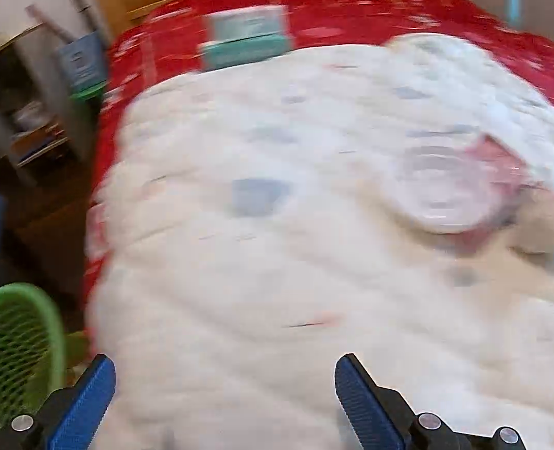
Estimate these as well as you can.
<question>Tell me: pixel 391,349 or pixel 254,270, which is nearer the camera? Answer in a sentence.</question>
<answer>Pixel 391,349 is closer to the camera.</answer>
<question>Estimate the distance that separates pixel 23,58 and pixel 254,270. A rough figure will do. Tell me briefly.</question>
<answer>Roughly 145 cm in a straight line.</answer>
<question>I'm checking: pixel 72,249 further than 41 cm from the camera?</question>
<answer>Yes</answer>
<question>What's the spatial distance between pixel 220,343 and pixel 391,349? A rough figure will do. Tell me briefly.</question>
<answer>Straight line: 9 cm.</answer>
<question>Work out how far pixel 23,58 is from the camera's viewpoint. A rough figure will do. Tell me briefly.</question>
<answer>Depth: 89 cm.</answer>
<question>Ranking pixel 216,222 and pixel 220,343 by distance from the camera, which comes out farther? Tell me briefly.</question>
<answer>Probably pixel 216,222.</answer>
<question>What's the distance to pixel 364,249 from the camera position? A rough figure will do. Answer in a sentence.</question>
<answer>Pixel 364,249 sits about 20 cm away.</answer>
